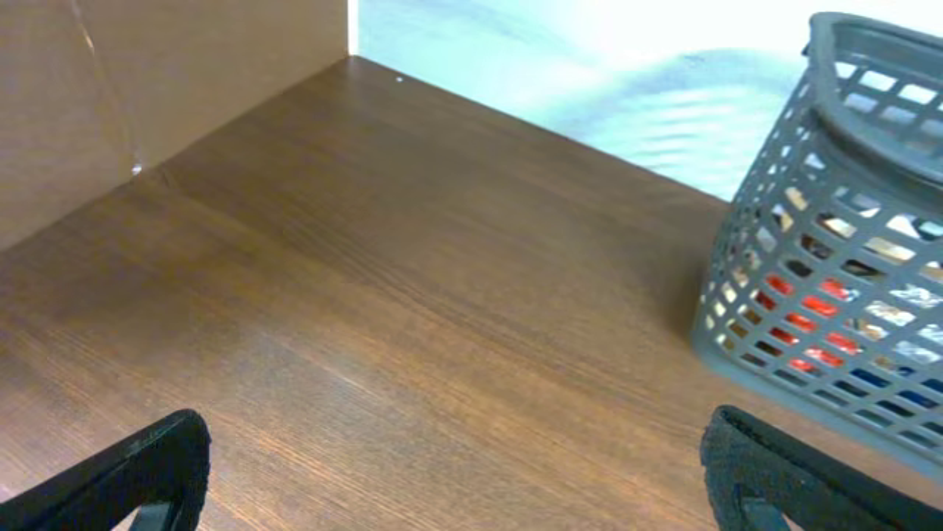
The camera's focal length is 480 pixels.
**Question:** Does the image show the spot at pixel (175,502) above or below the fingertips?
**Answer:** below

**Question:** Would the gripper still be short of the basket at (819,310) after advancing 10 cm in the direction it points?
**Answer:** yes

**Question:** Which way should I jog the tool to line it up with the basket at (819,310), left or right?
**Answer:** right

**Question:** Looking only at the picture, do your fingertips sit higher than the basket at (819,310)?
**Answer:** no

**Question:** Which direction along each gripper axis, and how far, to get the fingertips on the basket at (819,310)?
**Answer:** right by 29.2 cm, down by 13.6 cm, forward by 27.1 cm

